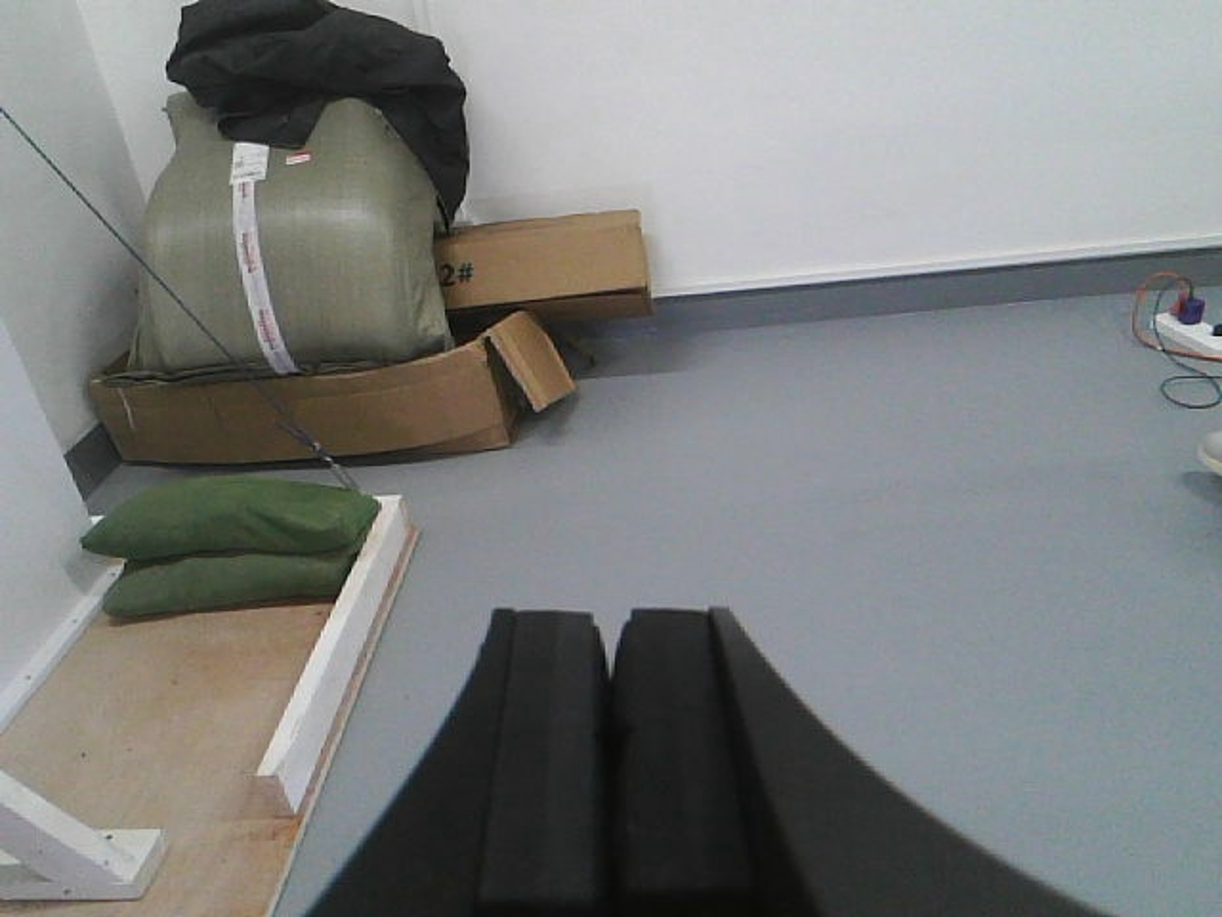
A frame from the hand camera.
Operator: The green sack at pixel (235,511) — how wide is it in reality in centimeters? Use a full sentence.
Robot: To fit around the green sack at pixel (235,511), the fingers should spread 14 centimeters.
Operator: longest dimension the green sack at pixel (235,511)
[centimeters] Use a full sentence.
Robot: Measured end to end, the green sack at pixel (235,511) is approximately 46 centimeters.
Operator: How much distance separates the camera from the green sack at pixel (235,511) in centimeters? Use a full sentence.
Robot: The camera's distance to the green sack at pixel (235,511) comes out to 158 centimeters.
